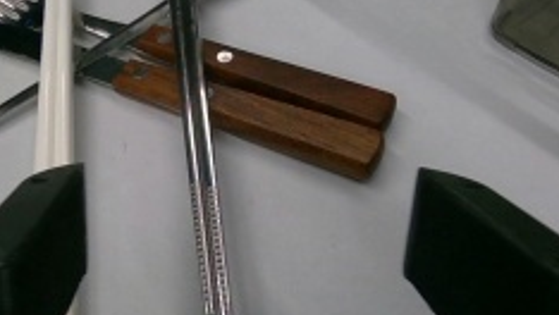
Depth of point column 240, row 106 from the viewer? Depth: 17.5 cm.
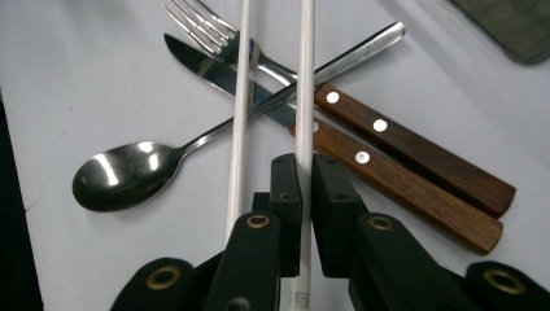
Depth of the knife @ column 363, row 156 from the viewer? Depth: 12.7 cm.
